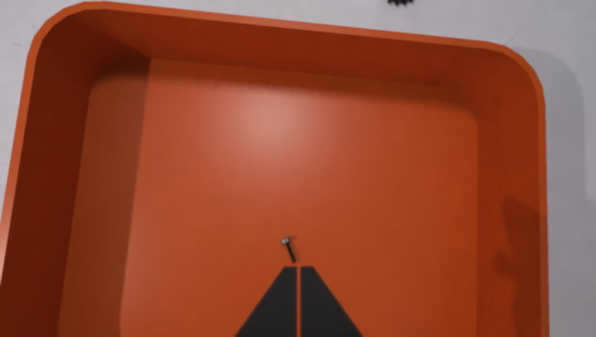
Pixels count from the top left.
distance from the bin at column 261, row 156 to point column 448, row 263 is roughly 15.3 centimetres
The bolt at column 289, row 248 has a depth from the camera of 26.9 centimetres.
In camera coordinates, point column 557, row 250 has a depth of 29.4 centimetres.
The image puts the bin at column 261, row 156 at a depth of 28.0 centimetres.
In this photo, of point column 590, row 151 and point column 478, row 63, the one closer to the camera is point column 478, row 63.
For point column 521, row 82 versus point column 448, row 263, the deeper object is point column 448, row 263.
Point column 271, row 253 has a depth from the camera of 27.2 centimetres.
